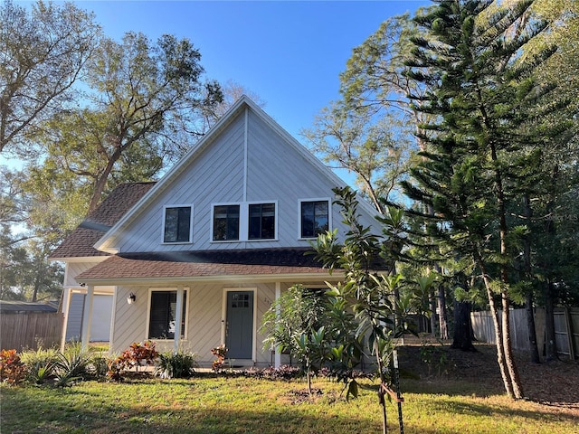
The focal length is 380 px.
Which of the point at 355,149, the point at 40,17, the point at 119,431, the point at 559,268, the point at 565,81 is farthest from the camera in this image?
the point at 355,149

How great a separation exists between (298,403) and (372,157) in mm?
17049

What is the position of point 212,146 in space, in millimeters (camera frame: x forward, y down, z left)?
(12688, -2332, 2573)

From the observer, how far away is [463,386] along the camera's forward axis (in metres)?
8.54

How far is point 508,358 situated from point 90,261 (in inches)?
496

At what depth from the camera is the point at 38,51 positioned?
17062mm

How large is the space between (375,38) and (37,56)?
15852mm

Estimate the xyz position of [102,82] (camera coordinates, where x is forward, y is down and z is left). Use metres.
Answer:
(21.91, -7.72, 10.73)

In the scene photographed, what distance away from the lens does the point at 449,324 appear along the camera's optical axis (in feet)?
85.3

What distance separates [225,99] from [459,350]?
20.9 metres

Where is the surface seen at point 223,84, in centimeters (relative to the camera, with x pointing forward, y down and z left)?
(2625, -912, 451)

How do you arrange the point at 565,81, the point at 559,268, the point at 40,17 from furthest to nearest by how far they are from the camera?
the point at 40,17 > the point at 559,268 > the point at 565,81

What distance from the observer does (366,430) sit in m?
5.52

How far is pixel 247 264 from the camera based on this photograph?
10734 millimetres

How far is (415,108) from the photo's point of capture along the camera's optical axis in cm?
826

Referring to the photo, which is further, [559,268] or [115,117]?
[115,117]

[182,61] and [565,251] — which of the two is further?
[182,61]

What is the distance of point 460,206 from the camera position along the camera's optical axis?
25.2ft

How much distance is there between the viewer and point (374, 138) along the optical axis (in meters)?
21.4

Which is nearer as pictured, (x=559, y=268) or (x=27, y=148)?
(x=559, y=268)

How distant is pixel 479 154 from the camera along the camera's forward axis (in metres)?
7.91

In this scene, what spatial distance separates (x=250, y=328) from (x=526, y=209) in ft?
31.3

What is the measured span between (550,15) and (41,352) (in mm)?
14481
